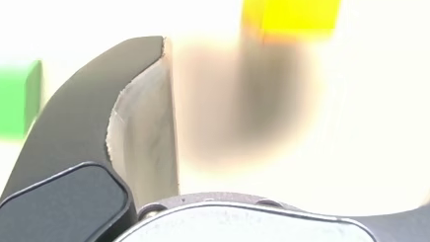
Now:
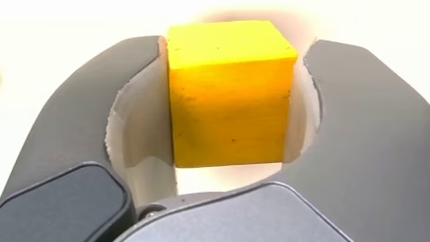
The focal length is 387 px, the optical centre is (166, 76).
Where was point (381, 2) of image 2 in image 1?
[372, 135]
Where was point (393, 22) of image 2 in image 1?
[375, 151]
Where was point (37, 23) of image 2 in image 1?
hidden
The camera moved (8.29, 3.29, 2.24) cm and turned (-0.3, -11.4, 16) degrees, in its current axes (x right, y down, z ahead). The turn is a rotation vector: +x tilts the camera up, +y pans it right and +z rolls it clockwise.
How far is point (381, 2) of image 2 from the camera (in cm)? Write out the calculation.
Same point in image 1: (372, 135)
Lens distortion: small
Without the rotation = (372, 135) rotated by (0.3, 11.4, -16) degrees = (493, 62)
Parallax in x = 493 − 381 = 112 px
Pixels from centre = 493 − 166 = 327 px
Depth = (focal length × move right − pixels from centre × move ahead) ÷ parallax = (387 × 8.29 − 327 × 2.24) ÷ 112 = (3208.23 − 732.48) ÷ 112 = 2475.75 ÷ 112 = 22.1 cm
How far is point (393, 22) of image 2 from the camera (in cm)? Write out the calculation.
Same point in image 1: (375, 151)
Lens distortion: small
Without the rotation = (375, 151) rotated by (0.3, 11.4, -16) degrees = (502, 79)
Parallax in x = 502 − 393 = 109 px
Pixels from centre = 502 − 166 = 336 px
Depth = (focal length × move right − pixels from centre × move ahead) ÷ parallax = (387 × 8.29 − 336 × 2.24) ÷ 109 = (3208.23 − 752.64) ÷ 109 = 2455.59 ÷ 109 = 22.5 cm
